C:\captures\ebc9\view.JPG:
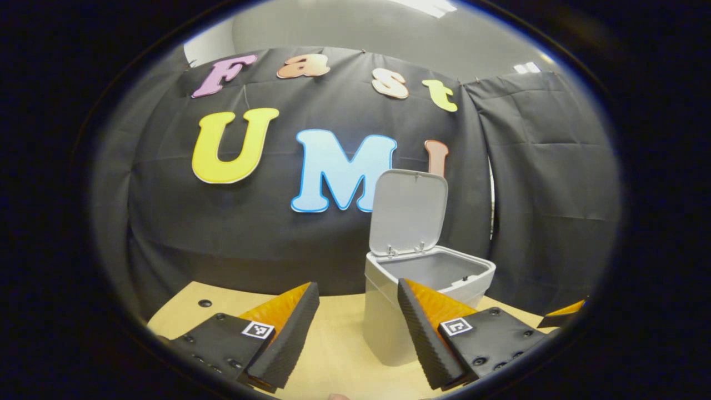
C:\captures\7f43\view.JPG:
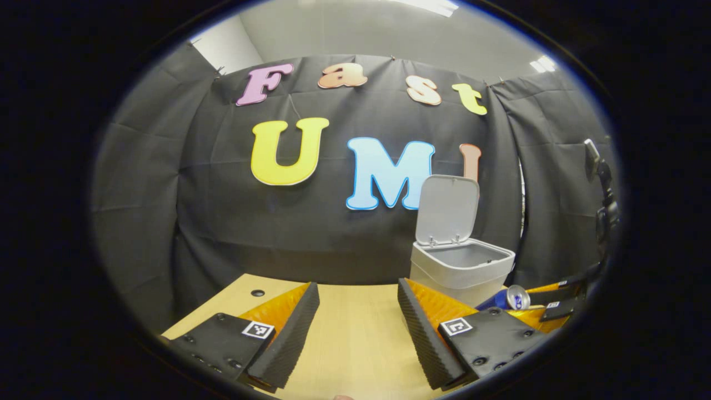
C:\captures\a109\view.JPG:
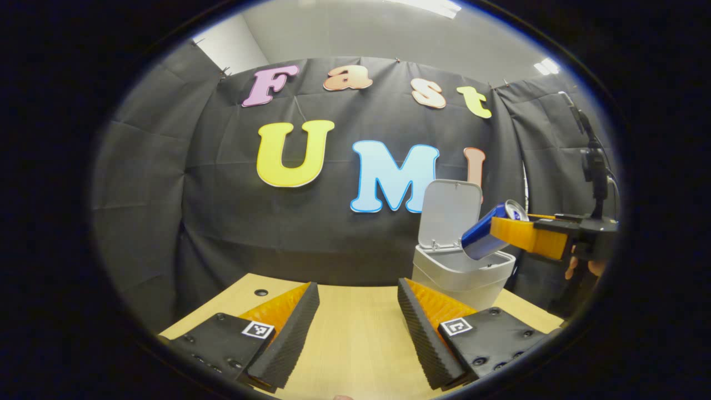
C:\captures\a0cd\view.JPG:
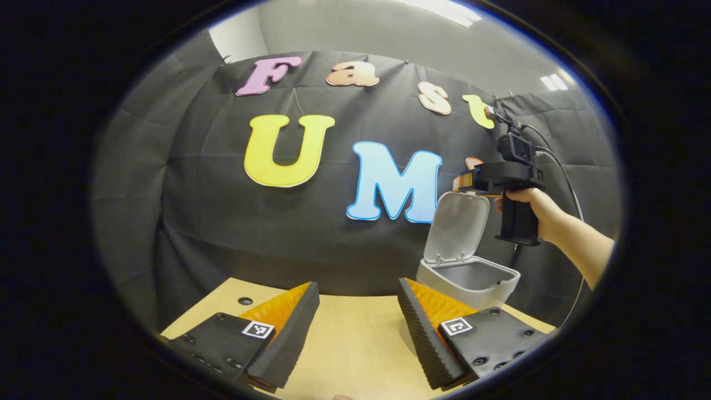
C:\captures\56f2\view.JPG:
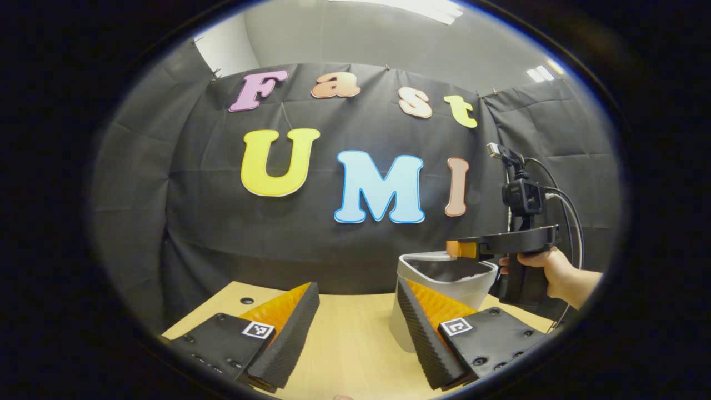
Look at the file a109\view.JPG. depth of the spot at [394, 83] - 71.8 cm
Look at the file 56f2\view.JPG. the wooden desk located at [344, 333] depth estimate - 41.4 cm
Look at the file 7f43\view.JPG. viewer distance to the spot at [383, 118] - 71.8 cm
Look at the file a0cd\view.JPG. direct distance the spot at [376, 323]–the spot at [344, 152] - 71.1 cm
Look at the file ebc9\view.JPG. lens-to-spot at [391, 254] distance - 38.8 cm
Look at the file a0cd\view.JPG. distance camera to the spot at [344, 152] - 65.5 cm
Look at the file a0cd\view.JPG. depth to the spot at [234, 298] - 46.3 cm
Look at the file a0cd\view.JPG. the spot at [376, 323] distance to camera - 46.9 cm
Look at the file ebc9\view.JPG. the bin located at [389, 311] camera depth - 24.6 cm
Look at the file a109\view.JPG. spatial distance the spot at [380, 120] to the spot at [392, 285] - 86.9 cm
